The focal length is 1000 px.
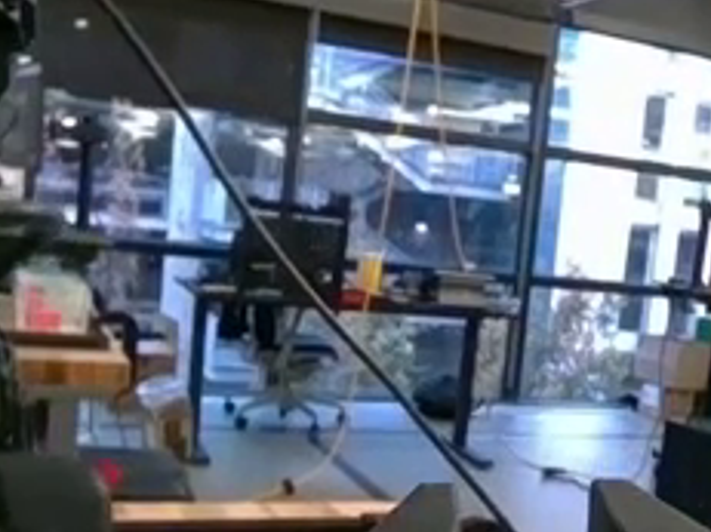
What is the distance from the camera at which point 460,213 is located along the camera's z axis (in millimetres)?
5184

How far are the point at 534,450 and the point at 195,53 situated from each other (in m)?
2.43

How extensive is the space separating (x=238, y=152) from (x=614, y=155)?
199.2 cm

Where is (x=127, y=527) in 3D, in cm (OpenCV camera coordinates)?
(-17.5, 20.5, 78.4)

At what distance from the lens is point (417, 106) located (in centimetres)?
511.4

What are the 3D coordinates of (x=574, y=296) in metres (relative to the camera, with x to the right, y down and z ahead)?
(1.195, 0.169, 5.351)

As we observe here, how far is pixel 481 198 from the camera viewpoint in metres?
5.21

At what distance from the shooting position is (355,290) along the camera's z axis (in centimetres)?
445.7

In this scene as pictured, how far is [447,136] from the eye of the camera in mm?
5153

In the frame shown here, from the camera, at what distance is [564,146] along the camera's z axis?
17.412ft

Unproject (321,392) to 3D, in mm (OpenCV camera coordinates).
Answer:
(-147, 604, 4760)

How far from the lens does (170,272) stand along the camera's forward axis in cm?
455.9

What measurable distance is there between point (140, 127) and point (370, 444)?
5.732ft

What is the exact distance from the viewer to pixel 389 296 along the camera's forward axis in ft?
14.79

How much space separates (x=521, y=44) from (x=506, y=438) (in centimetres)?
202.1

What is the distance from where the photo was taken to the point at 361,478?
12.755 feet
